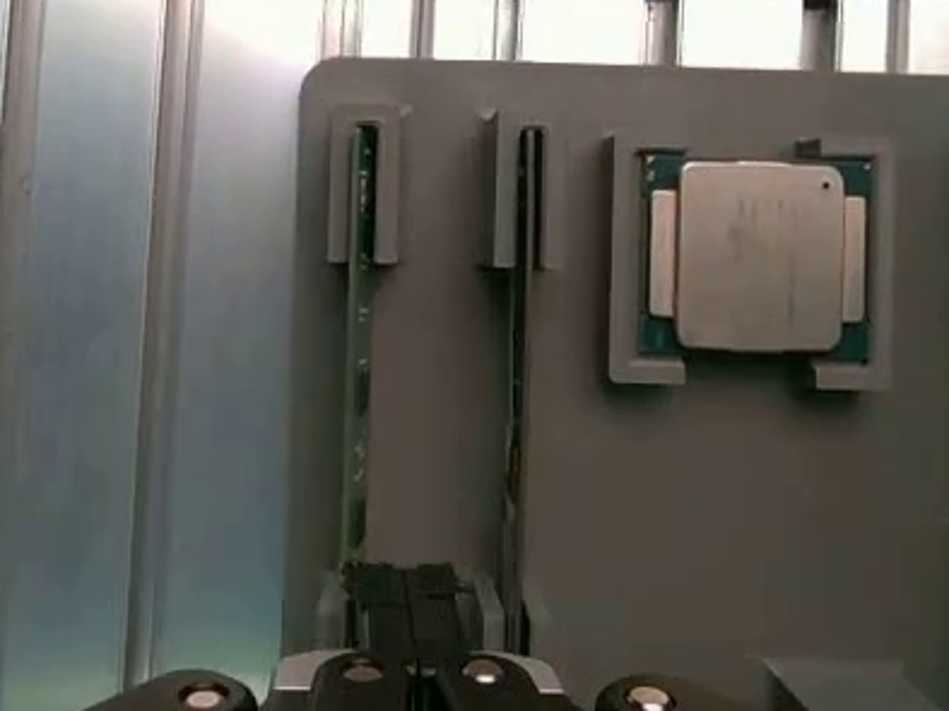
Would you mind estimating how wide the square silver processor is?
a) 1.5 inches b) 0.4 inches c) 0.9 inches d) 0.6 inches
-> a) 1.5 inches
